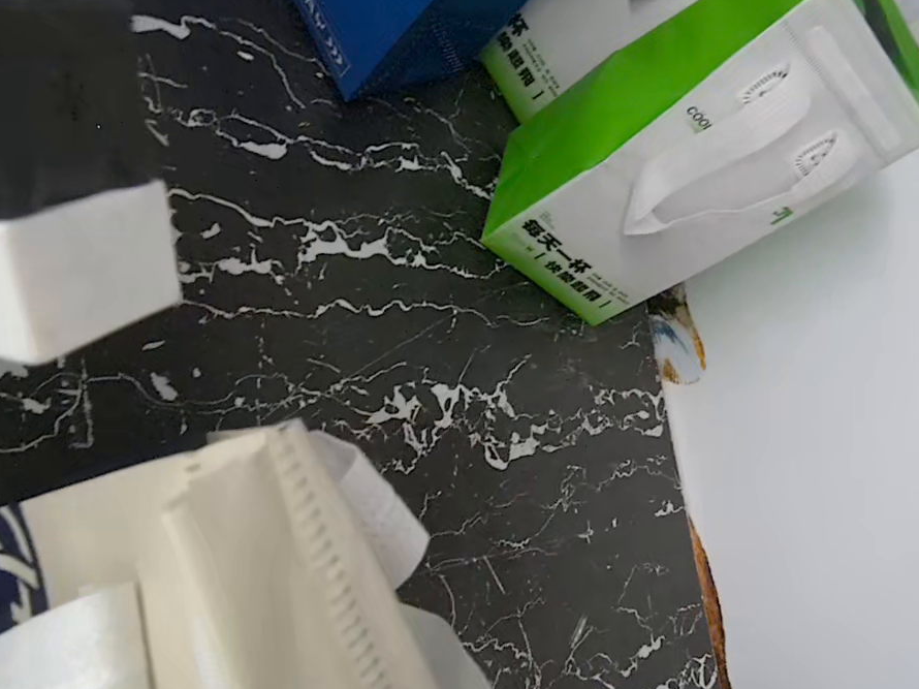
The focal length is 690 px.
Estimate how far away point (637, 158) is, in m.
0.401
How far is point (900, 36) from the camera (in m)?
0.362
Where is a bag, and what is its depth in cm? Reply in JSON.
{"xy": [766, 98], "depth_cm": 35.2}
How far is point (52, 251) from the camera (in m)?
0.096
